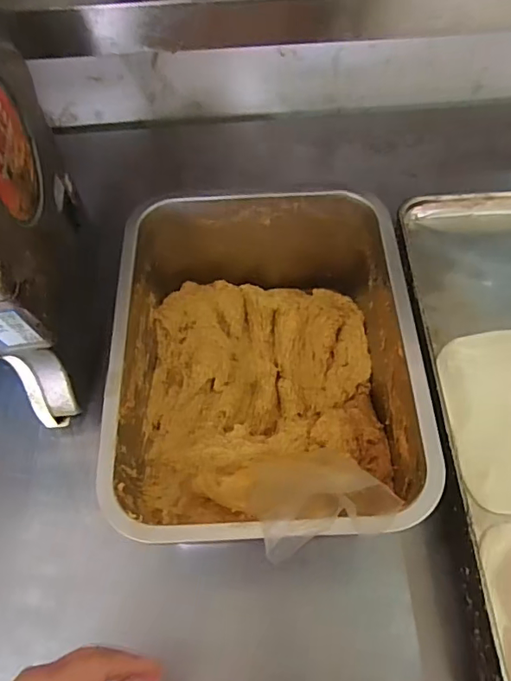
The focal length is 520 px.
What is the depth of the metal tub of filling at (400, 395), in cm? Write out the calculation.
Opposite edges: (256, 194), (256, 539)
True size ≈ 33.8 cm
Apparent size = 539 - 194 = 345 px
Distance from the camera = focal length × true size / apparent size = 520 × 33.8 / 345 = 50.9 cm
